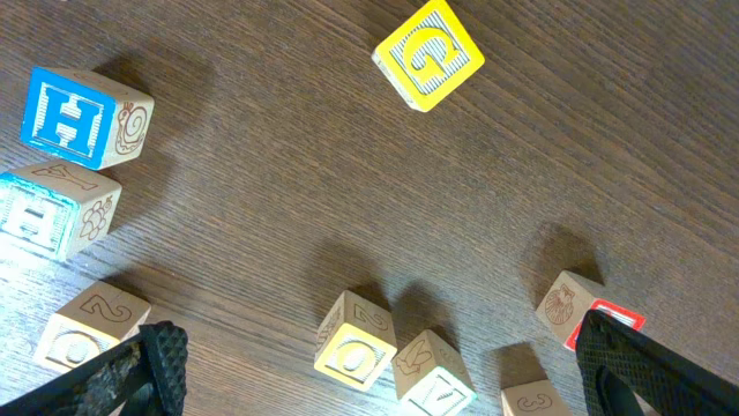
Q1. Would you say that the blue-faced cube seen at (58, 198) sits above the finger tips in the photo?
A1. yes

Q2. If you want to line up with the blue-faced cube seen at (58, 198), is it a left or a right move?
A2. left

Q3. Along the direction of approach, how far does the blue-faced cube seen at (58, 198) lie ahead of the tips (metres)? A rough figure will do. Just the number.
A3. 0.06

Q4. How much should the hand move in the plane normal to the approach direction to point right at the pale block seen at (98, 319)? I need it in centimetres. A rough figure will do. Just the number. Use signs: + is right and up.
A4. (-13, -5)

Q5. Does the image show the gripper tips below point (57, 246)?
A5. yes

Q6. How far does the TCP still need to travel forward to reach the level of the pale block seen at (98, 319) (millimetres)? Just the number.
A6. 61

